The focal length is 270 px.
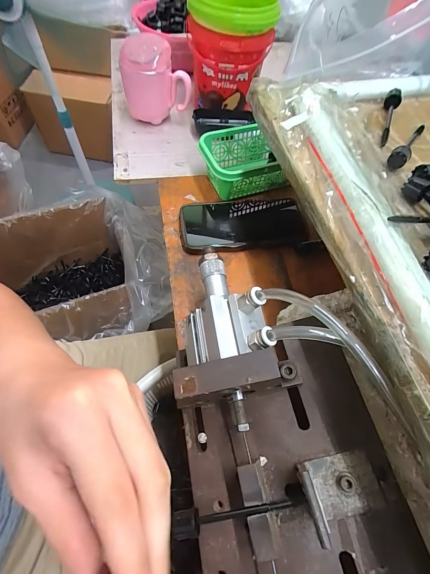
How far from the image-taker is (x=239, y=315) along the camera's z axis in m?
0.21

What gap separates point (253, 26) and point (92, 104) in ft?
3.90

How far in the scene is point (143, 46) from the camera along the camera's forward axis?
0.41m

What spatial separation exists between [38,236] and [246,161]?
0.64 metres

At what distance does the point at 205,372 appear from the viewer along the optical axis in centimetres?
18.1

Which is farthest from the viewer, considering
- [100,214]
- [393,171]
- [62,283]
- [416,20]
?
[62,283]

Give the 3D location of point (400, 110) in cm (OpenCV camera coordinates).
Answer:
(19.6, -18.5, 29.1)

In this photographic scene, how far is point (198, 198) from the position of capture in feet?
1.29

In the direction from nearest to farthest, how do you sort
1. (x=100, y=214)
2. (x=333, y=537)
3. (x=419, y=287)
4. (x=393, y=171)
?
(x=419, y=287)
(x=333, y=537)
(x=393, y=171)
(x=100, y=214)

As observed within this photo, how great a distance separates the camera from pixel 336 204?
0.21 m

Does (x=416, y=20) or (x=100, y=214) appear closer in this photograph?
(x=416, y=20)

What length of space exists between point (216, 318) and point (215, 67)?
421 mm

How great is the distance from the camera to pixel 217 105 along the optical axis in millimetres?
476

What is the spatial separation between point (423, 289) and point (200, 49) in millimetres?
462

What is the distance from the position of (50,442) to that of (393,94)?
39.9cm

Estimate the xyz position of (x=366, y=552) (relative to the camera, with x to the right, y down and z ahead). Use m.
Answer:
(0.098, 0.172, 0.175)

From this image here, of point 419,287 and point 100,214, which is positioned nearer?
point 419,287

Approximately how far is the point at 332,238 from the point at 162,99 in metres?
0.41

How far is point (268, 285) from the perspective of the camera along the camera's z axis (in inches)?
12.91

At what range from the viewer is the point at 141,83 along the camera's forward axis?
43.0 cm

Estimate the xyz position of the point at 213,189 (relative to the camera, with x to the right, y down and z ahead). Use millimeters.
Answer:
(-3, -148, 415)

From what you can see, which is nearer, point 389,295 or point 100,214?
point 389,295

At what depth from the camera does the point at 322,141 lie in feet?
0.78
